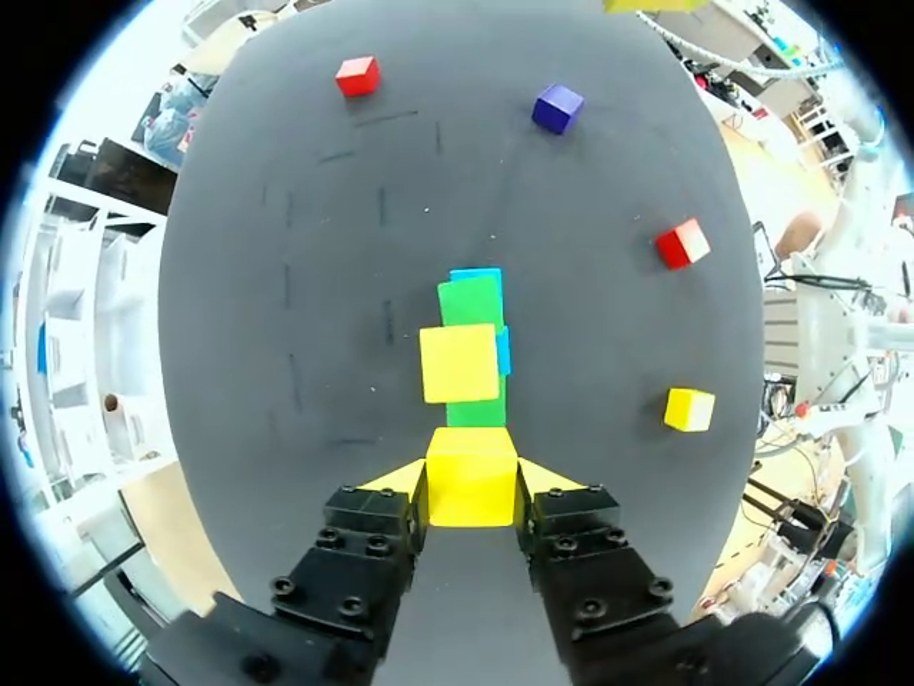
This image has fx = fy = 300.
the stacked yellow cube depth (inches): 4.7
grip width for the stacked yellow cube (inches): 1.2
